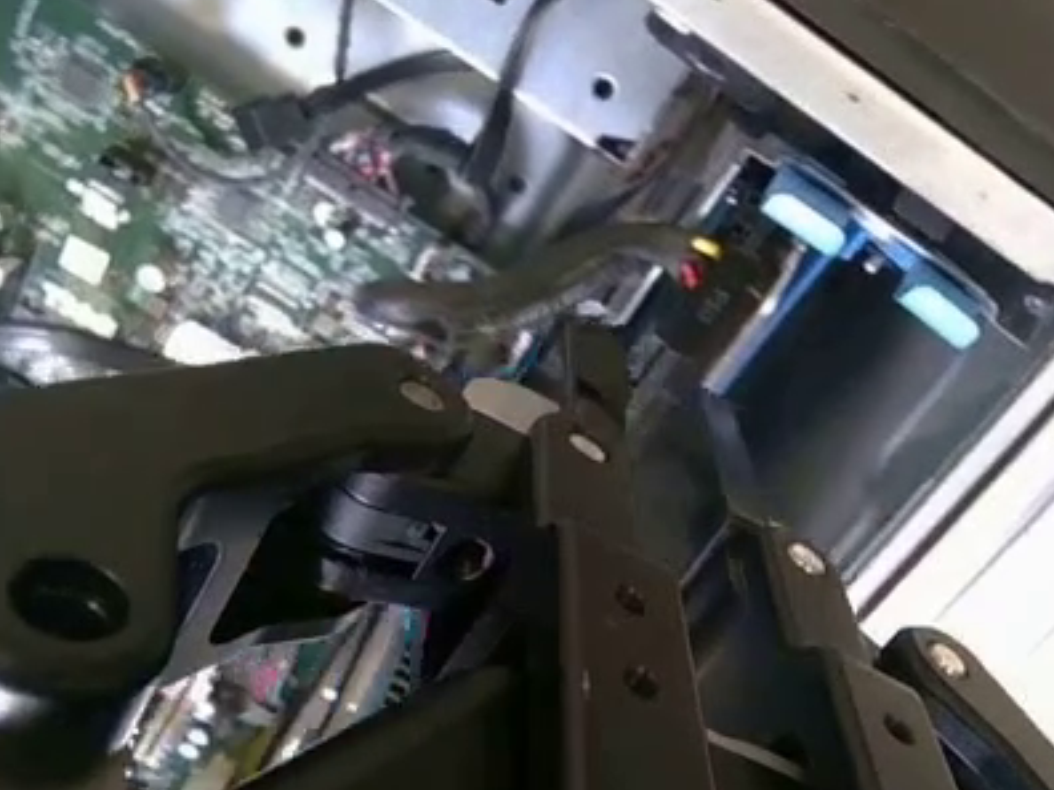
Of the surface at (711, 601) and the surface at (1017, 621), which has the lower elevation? the surface at (1017, 621)
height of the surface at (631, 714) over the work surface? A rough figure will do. approx. 11 inches
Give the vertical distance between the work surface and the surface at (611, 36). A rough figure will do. approx. 4 inches
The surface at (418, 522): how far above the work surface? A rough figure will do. approx. 10 inches
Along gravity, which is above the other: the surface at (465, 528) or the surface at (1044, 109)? the surface at (465, 528)
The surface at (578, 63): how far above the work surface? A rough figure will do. approx. 4 inches
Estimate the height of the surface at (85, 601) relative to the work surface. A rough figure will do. approx. 11 inches
